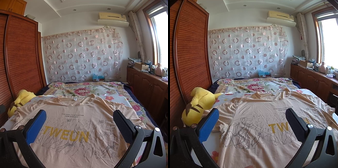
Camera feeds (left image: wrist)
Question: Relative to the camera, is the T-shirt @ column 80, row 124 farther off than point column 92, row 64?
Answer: No

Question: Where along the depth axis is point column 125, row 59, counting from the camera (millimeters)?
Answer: 1930 mm

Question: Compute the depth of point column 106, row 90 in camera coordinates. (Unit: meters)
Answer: 1.210 m

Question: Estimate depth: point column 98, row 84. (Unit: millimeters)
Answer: 1442 mm

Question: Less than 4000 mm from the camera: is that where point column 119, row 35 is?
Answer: Yes

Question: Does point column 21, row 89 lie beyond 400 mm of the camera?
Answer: Yes

